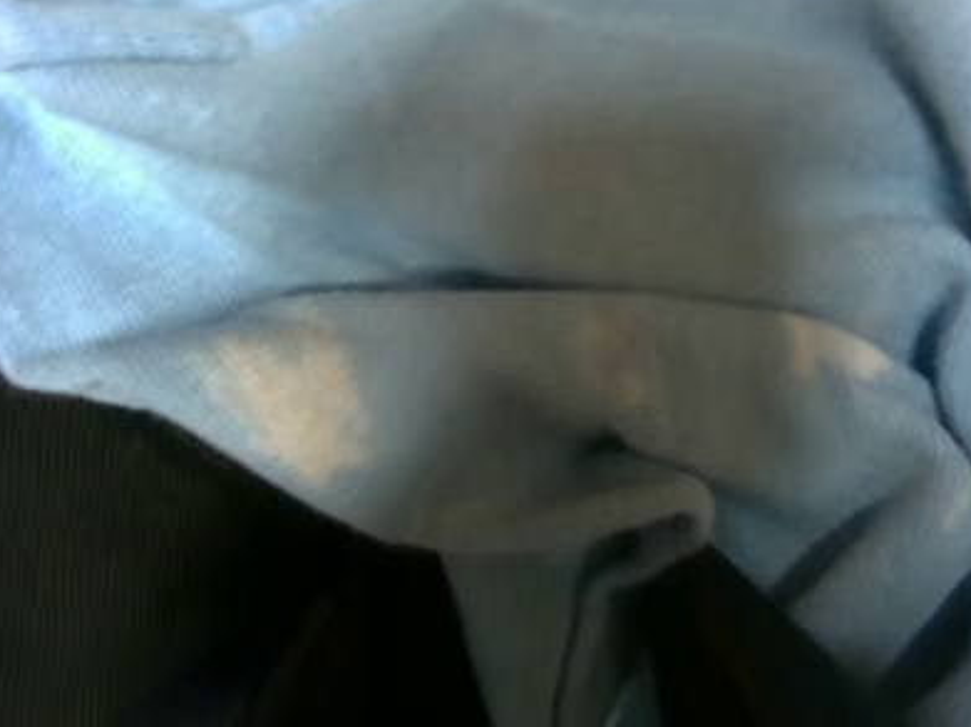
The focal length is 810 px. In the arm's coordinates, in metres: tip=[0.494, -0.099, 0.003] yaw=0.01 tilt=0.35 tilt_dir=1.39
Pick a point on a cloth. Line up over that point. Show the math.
Cloth: at (656, 194)
Spot straight below the gripper: (507, 572)
Offset right in the picture ≈ 0.013 m
Offset up in the picture ≈ 0.044 m
Picture right, in the arm's axes = (cos(yaw), sin(yaw)) = (cos(0.01), sin(0.01)) = (1.000, 0.010)
Picture up, in the arm's axes = (-sin(yaw), cos(yaw)) = (-0.010, 1.000)
Move = offset right × picture right + offset up × picture up = 0.013 × (1.000, 0.010) + 0.044 × (-0.010, 1.000) = (0.013, 0.044) m
New position = tip + move = (0.494, -0.099) + (0.013, 0.044) = (0.507, -0.055) m
Distance to move = √(0.013² + 0.044²) = 0.046 m
Already lined up (within 0.02 m)? 0.046 ≥ 0.02, so no
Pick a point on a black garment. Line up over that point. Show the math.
Black garment: at (11, 564)
Spot straight below the gripper: (507, 572)
Offset right in the picture ≈ -0.057 m
Offset up in the picture ≈ 0.003 m
Picture right, in the arm's axes = (cos(yaw), sin(yaw)) = (cos(0.01), sin(0.01)) = (1.000, 0.010)
Picture up, in the arm's axes = (-sin(yaw), cos(yaw)) = (-0.010, 1.000)
Move = offset right × picture right + offset up × picture up = -0.057 × (1.000, 0.010) + 0.003 × (-0.010, 1.000) = (-0.057, 0.002) m
New position = tip + move = (0.494, -0.099) + (-0.057, 0.002) = (0.437, -0.097) m
Distance to move = √((-0.057)² + 0.002²) = 0.057 m
Already lined up (within 0.02 m)? 0.057 ≥ 0.02, so no
